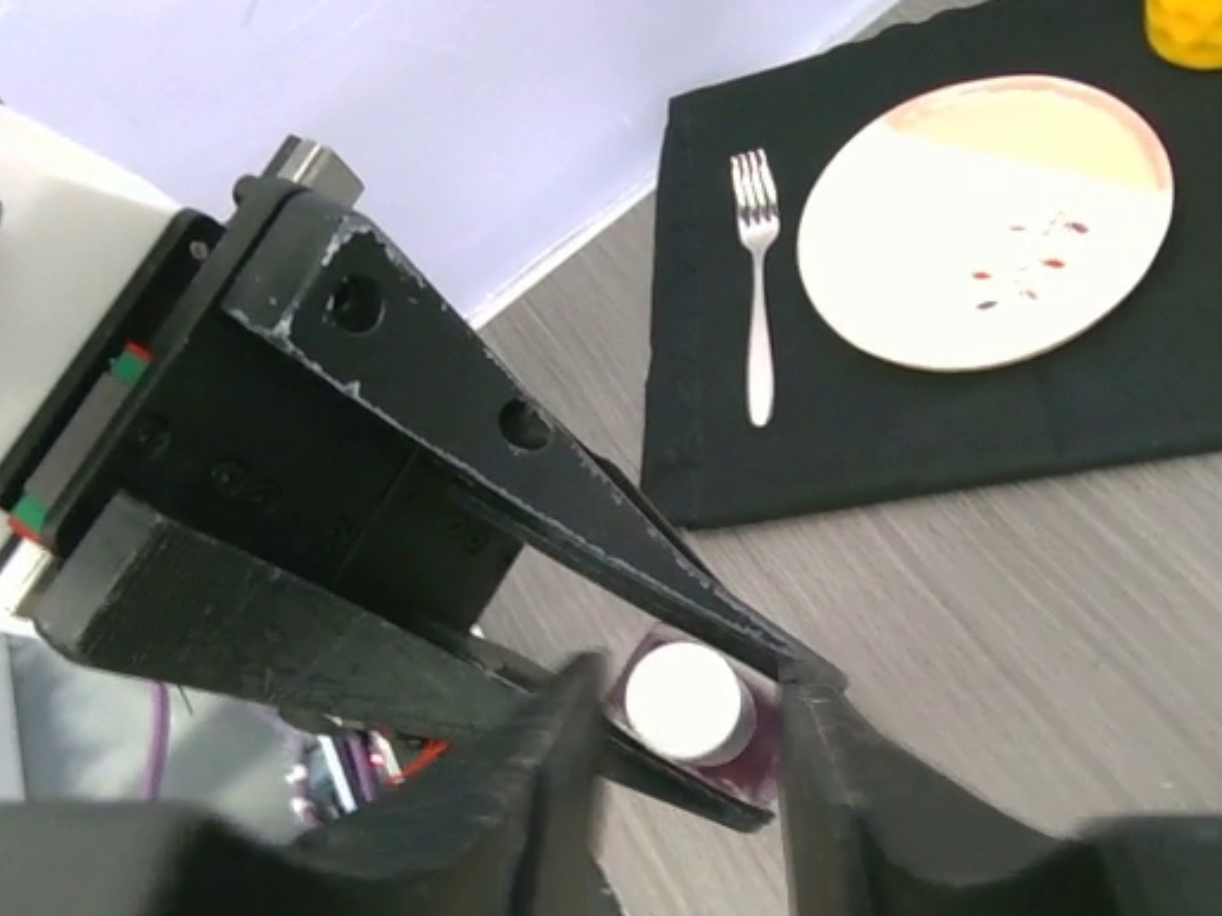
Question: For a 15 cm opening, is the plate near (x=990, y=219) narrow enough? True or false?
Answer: false

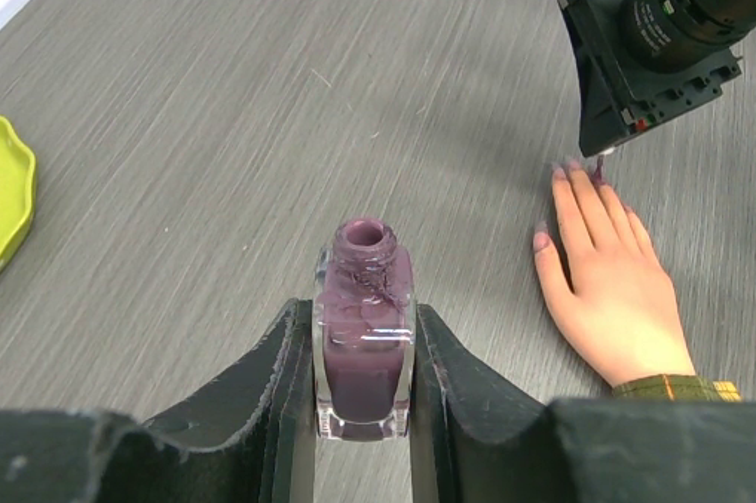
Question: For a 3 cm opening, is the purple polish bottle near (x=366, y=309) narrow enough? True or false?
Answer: true

